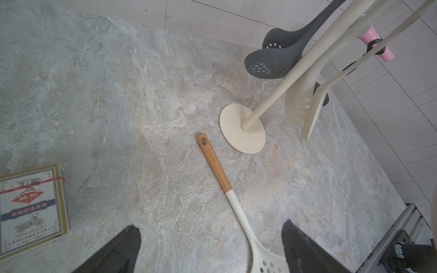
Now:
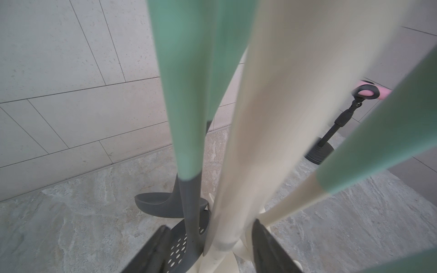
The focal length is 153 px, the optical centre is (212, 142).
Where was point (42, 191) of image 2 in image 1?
[107, 18]
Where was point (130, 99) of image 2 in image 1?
out of view
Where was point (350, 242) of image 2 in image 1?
[323, 145]
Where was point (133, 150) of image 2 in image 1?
[184, 26]
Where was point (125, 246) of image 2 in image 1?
[187, 87]
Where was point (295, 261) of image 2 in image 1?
[293, 140]
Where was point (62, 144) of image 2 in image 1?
out of view
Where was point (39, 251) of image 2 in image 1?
[118, 61]
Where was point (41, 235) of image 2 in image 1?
[117, 51]
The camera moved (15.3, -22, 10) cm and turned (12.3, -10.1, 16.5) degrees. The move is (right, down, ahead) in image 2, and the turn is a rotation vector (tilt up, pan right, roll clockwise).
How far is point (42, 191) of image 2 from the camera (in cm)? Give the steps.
In image 1: (107, 18)
Lens distortion: small, but non-square pixels can throw off triangulation
Estimated depth ≈ 34.6 cm
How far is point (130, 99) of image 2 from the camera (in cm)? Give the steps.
In image 1: out of view, so can't triangulate
Estimated depth ≈ 34.8 cm
